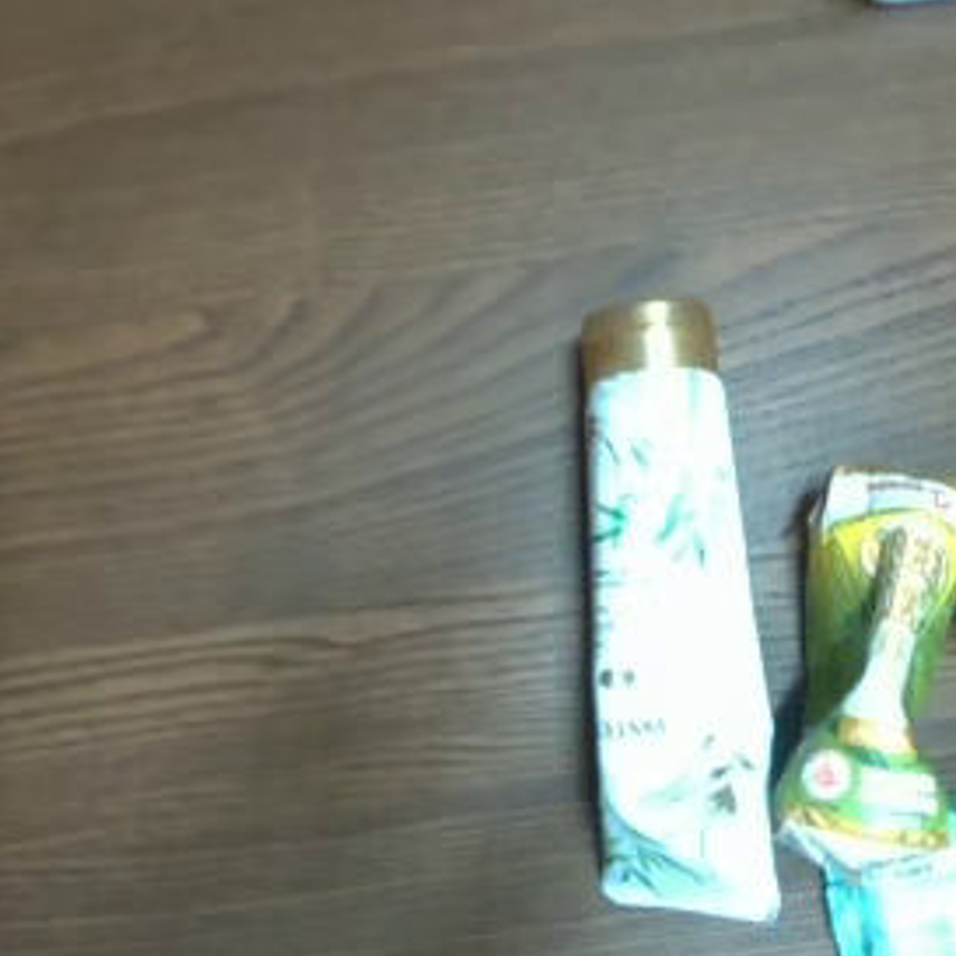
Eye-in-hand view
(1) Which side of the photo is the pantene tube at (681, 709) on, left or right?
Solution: right
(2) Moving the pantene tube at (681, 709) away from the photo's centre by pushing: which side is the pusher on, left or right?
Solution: left
